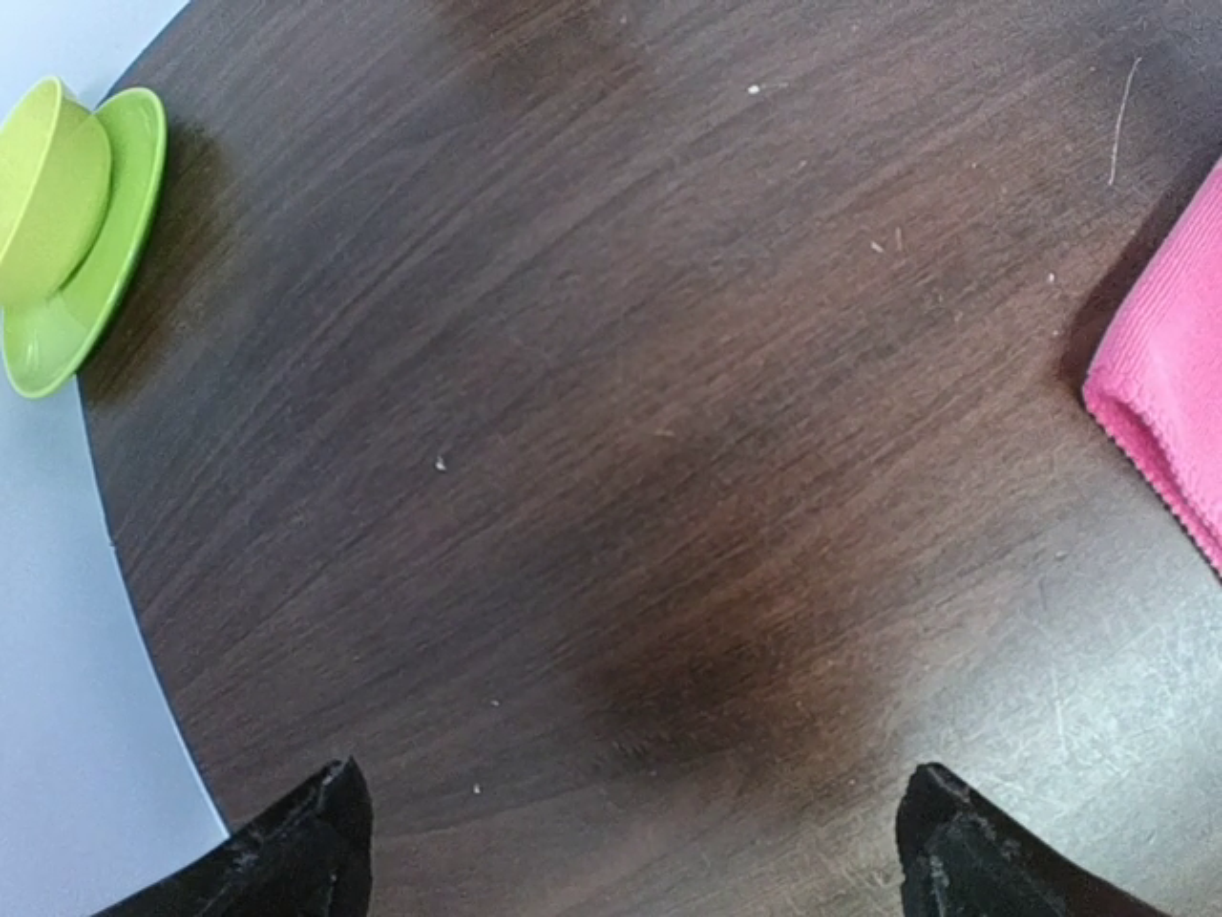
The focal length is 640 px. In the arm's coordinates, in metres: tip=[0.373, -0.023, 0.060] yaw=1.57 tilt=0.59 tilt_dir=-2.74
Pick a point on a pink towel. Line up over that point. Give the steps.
Pink towel: pixel (1152, 390)
Spot straight below the gripper: (689, 730)
Offset right in the image ≈ 0.109 m
Offset up in the image ≈ 0.074 m
Image right, in the arm's axes = (cos(yaw), sin(yaw)) = (cos(1.57), sin(1.57)) = (0.001, 1.000)
Image up, in the arm's axes = (-sin(yaw), cos(yaw)) = (-1.000, 0.001)
Move = offset right * image right + offset up * image up = 0.109 * (0.001, 1.000) + 0.074 * (-1.000, 0.001) = (-0.074, 0.109) m
Goal = tip + move = (0.373, -0.023) + (-0.074, 0.109) = (0.299, 0.086) m
Length of the move = sqrt((-0.074)^2 + 0.109^2) = 0.132 m
Lined up before the move (within 0.02 m)? 0.132 >= 0.02, so no
